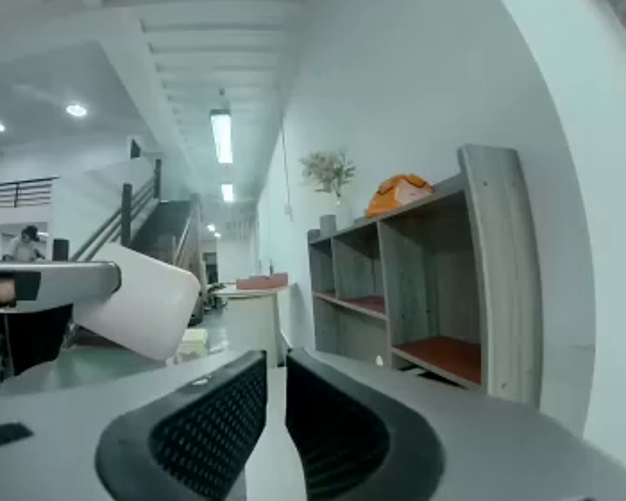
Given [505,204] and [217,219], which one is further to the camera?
[217,219]

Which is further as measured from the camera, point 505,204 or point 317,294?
point 317,294

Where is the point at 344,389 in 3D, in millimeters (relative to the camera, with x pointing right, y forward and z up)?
(10, 81, -43)

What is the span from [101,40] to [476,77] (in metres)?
2.140

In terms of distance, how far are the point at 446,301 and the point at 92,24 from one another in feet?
7.406

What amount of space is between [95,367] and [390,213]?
3346 millimetres

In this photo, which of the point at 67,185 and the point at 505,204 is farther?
the point at 67,185

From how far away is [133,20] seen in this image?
3.773 feet

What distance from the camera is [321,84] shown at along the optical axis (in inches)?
47.03

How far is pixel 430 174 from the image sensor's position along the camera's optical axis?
58.2cm

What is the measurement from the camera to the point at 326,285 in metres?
1.179

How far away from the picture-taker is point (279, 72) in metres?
2.071

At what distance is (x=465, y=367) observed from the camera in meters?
0.392

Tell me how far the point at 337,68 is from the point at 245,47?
4.202 feet

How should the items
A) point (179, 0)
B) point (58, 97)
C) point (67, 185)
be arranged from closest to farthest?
point (179, 0) < point (58, 97) < point (67, 185)

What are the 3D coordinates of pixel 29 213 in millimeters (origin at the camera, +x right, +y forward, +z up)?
(-3708, 2429, 378)

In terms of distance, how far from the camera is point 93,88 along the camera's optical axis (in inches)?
69.82

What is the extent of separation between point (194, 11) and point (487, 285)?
6.450ft

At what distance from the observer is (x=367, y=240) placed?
0.899 meters

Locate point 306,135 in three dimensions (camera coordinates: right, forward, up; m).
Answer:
(-0.029, 1.546, 0.699)

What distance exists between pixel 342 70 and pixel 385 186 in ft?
2.151

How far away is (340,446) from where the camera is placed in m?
0.080

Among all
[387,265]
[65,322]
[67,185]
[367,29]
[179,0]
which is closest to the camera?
[65,322]
